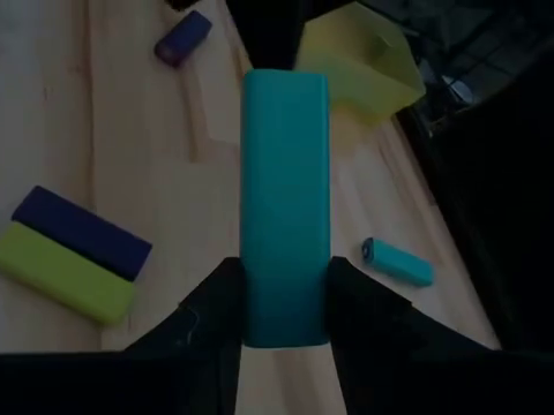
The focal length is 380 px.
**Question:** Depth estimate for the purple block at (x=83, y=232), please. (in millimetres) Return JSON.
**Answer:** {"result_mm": 206}

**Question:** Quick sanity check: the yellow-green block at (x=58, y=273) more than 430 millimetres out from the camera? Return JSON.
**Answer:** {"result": false}

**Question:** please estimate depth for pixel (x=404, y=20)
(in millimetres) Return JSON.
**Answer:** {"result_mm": 3332}

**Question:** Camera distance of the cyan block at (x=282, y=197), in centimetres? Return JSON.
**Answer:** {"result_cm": 9.9}

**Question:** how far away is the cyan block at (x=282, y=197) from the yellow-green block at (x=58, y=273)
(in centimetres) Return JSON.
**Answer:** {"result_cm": 15.2}

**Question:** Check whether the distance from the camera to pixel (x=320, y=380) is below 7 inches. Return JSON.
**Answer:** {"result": false}

